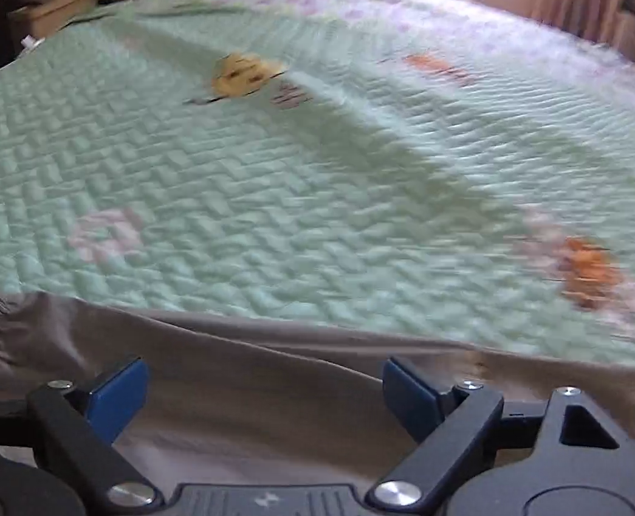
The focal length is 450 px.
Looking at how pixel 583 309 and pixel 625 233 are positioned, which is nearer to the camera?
pixel 583 309

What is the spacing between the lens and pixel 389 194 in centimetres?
32.6

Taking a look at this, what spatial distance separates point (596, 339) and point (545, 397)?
8.5cm

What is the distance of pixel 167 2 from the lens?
0.68m

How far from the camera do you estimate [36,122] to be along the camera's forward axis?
1.096 feet

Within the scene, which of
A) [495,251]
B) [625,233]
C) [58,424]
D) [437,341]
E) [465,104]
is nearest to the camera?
[58,424]

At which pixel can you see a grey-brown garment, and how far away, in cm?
[291, 382], 18.9 cm

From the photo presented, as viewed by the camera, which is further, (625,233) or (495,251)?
(625,233)

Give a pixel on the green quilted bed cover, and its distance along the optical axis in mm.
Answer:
(199, 175), 310 mm

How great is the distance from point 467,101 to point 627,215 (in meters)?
0.23

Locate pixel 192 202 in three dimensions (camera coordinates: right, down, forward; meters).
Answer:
(-0.081, -0.037, 0.288)

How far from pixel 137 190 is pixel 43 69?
0.28 meters

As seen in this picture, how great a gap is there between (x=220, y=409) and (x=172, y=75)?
0.37 m

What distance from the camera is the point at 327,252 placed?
0.27 metres

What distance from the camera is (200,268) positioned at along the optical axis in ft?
0.81

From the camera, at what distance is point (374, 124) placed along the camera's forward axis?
15.22 inches

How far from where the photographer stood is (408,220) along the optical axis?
0.31 metres

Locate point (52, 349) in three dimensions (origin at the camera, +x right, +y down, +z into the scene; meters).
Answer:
(-0.112, 0.040, 0.167)

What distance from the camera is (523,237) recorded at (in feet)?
1.03
